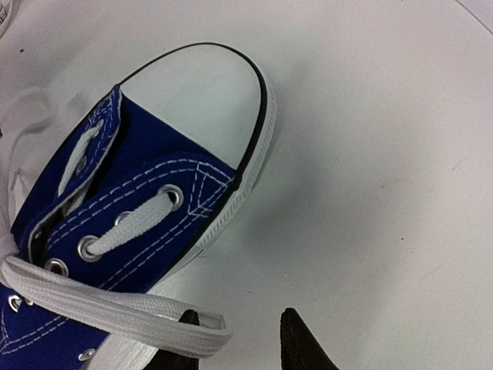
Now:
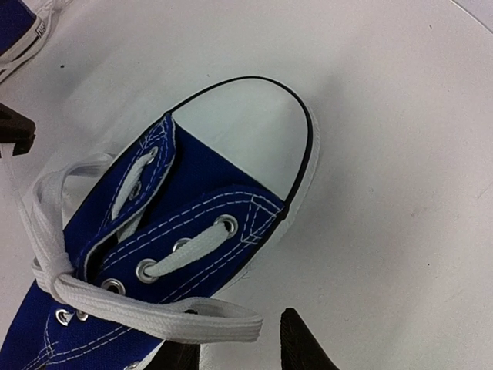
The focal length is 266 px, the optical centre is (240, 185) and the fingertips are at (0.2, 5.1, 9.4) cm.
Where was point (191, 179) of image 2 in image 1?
[135, 150]
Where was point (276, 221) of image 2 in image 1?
[227, 192]
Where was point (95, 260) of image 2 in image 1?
[40, 239]
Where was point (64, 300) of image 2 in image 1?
[9, 284]
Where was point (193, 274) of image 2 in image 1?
[138, 250]
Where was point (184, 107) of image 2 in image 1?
[133, 78]
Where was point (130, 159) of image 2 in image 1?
[79, 134]
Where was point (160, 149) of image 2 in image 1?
[105, 121]
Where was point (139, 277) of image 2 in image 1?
[82, 255]
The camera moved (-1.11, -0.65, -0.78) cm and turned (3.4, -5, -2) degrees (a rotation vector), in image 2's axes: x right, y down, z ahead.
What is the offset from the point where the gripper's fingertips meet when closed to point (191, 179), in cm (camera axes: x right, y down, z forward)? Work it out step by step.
In image 1: (135, 150)
Lens distortion: too large to triangulate
Depth by eye ≈ 10.5 cm
Right of the camera = (x - centre x) * depth / focal length = (191 - 240) * 10.5 / 266 = -1.9 cm
Down from the camera = (y - centre y) * depth / focal length = (179 - 185) * 10.5 / 266 = -0.2 cm
From the fingertips = (right, down, depth) - fingertips = (-1.9, -0.2, 10.5) - (0.2, 5.1, 9.4) = (-2.1, -5.3, 1.1) cm
If I closed now, would that point be between the fingertips? no
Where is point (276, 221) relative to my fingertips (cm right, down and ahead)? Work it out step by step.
In image 1: (227, 192)
Lens distortion: small
Corrected for the turn = (227, 192) rotated by (-3.4, 5, 2) degrees = (250, 208)
Parallax in x = 250 - 276 = -26 px
Pixels from centre = 250 - 240 = 10 px
Depth = (focal length * move right - pixels from centre * move ahead) / parallax = (266 * (-1.11) - 10 * (-0.78)) / (-26) = (-295.26 - (-7.8)) / (-26) = -287.46 / (-26) = 11.1 cm
Right of the camera = (x - centre x) * depth / focal length = (276 - 240) * 11.1 / 266 = 1.5 cm
Down from the camera = (y - centre y) * depth / focal length = (221 - 185) * 11.1 / 266 = 1.5 cm
From the fingertips = (right, down, depth) - fingertips = (1.5, 1.5, 11.1) - (0.2, 5.1, 9.4) = (1.3, -3.6, 1.7) cm
If I closed now, would that point be between the fingertips? no
